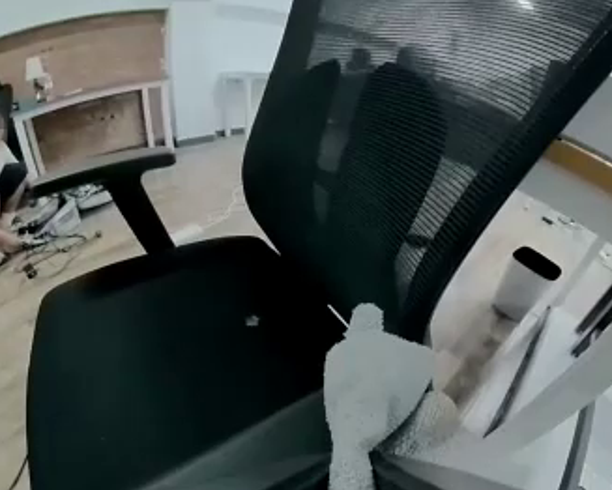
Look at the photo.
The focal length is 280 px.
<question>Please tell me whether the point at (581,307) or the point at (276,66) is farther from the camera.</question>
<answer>point at (581,307)</answer>
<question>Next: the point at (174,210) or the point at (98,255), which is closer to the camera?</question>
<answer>point at (98,255)</answer>
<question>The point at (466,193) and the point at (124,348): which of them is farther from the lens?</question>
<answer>point at (124,348)</answer>
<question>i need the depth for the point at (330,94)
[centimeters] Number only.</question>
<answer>33.9</answer>
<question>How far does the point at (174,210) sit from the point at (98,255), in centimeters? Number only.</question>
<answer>53.3</answer>
